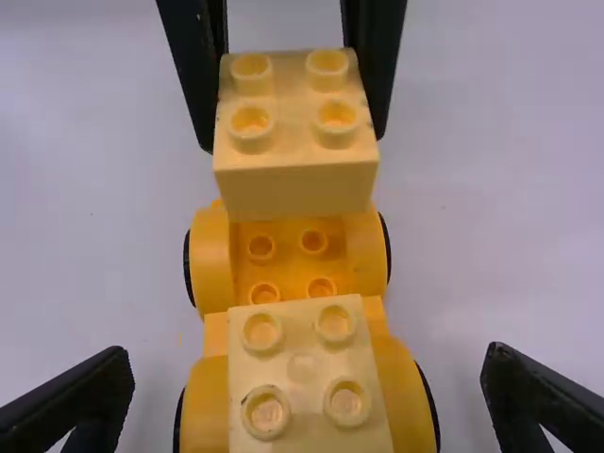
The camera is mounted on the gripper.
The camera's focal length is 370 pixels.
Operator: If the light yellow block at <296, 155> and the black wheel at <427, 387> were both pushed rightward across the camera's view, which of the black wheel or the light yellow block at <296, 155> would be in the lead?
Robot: the black wheel
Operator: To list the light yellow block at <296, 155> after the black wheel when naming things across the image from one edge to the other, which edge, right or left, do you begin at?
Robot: right
